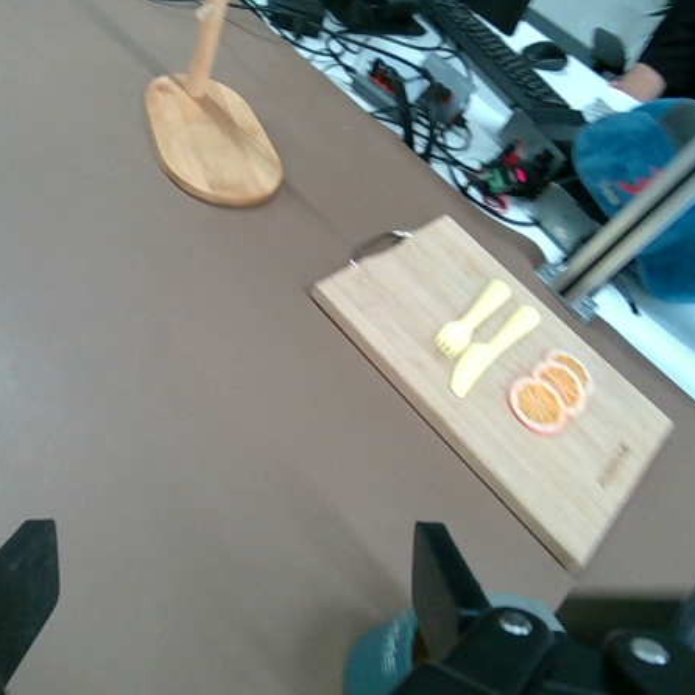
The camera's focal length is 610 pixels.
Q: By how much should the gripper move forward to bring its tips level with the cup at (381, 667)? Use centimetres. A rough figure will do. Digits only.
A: 17
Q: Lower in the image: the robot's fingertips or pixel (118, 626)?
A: pixel (118, 626)
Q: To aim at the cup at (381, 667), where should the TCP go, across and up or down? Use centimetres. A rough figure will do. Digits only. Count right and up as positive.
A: +7, -15
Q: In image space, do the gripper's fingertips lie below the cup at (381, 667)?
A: no
